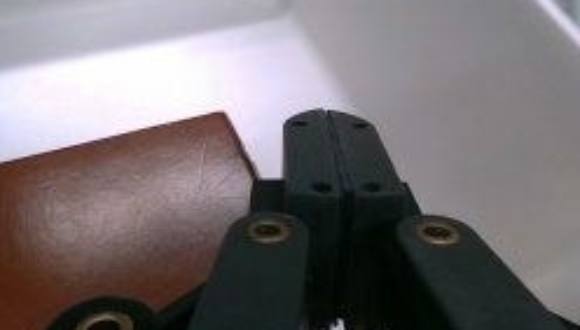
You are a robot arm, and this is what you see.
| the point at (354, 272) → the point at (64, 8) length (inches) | 6.1 |
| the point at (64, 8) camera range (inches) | 7.2 |
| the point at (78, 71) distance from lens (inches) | 6.9 |
